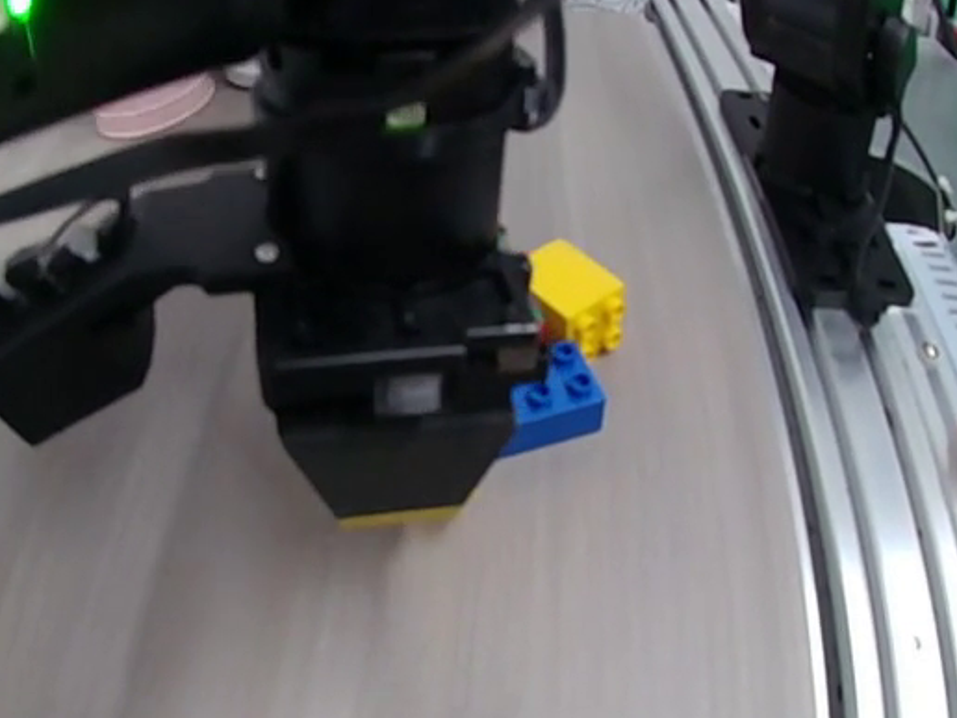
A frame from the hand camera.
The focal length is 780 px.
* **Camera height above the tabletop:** 238 mm
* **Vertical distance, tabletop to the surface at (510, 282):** 119 mm
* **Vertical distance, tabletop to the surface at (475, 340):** 118 mm
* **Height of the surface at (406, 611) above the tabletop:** 0 mm
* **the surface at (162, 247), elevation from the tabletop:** 133 mm
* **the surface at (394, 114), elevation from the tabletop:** 164 mm
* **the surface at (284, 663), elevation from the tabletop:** 0 mm
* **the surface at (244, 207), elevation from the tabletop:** 131 mm
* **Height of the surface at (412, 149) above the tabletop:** 156 mm
